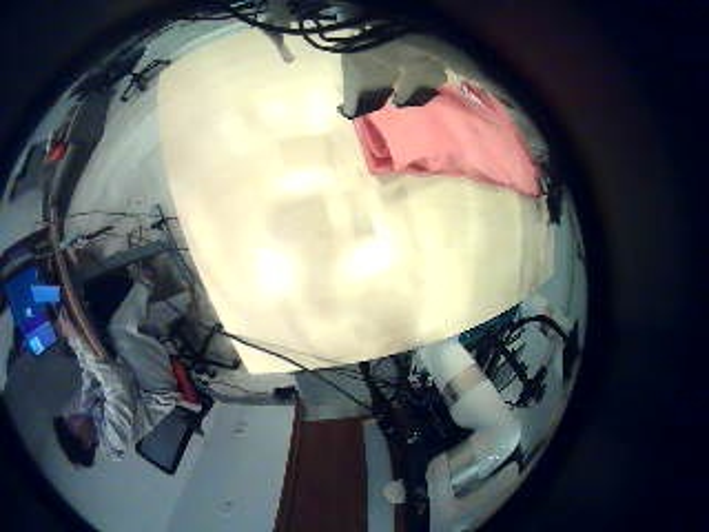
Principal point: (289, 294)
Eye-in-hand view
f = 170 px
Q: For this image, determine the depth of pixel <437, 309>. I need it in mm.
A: 226
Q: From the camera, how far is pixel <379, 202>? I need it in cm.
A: 18.1
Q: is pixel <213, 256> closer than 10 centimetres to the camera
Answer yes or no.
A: No.
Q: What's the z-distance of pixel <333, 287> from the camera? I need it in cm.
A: 23.7
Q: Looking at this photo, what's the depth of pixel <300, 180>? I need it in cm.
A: 18.4
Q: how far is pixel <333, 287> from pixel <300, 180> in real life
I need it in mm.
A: 153
